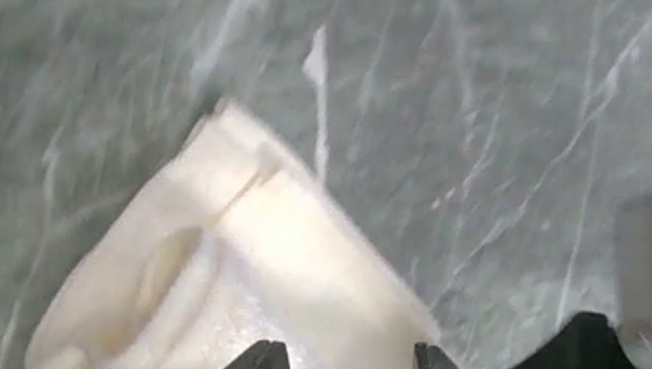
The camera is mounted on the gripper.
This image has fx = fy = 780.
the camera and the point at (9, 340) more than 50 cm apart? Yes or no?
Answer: No.
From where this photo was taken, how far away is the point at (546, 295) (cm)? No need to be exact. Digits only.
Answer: 42
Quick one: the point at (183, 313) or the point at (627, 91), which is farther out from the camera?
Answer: point at (627, 91)
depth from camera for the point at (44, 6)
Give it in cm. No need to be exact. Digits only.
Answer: 24
